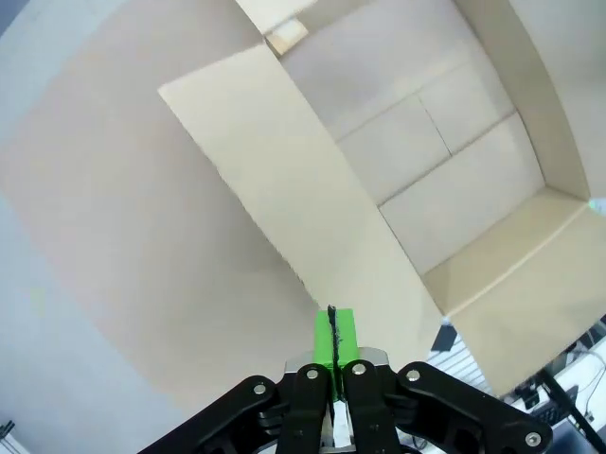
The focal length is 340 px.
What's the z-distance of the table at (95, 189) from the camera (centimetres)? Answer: 42 cm.
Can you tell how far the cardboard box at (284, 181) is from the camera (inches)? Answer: 10 in.
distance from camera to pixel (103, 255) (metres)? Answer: 0.45 m.
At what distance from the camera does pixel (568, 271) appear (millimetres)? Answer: 304 mm.
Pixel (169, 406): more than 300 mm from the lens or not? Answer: Yes.
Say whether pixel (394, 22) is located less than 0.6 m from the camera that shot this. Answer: Yes.
